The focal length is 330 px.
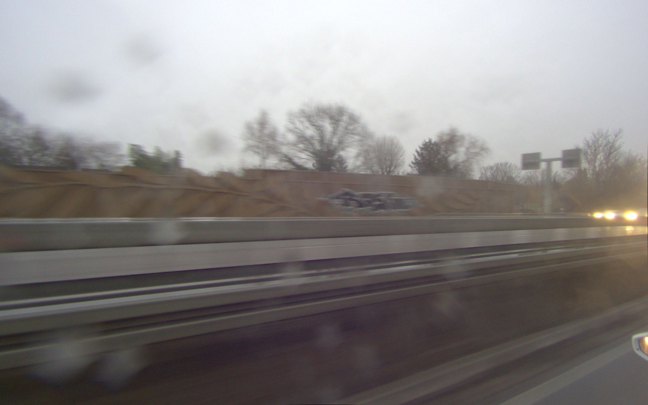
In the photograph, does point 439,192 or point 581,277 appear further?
point 439,192

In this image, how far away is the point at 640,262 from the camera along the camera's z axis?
28.1ft

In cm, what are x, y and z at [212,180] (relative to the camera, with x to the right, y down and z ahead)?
(-795, -168, 2318)

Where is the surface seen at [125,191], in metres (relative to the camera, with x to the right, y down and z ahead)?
(-12.87, -0.85, 21.24)

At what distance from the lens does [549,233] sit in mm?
5647

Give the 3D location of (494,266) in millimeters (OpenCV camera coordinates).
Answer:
(2252, 797, 4464)

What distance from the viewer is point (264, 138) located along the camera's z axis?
41816 mm

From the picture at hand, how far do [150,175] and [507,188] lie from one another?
107ft

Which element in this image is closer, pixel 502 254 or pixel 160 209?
pixel 502 254

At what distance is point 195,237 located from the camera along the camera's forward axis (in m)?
2.65

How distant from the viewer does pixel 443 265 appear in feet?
12.9

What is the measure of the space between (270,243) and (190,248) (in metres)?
0.66

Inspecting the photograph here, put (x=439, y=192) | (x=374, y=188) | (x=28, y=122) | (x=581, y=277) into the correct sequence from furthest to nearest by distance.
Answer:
(x=28, y=122) → (x=439, y=192) → (x=374, y=188) → (x=581, y=277)

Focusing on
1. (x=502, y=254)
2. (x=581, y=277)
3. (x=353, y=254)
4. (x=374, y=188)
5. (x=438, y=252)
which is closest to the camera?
(x=353, y=254)

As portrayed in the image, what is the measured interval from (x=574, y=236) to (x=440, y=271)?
14.5 feet

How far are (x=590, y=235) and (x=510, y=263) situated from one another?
4789 millimetres

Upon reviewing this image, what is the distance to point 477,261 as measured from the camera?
167 inches

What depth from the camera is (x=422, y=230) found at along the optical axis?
406 centimetres

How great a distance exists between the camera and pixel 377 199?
2833 centimetres

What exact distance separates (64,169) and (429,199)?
2730cm

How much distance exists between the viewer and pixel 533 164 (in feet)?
125

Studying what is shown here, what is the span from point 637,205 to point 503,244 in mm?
37173

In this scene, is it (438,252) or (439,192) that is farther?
(439,192)
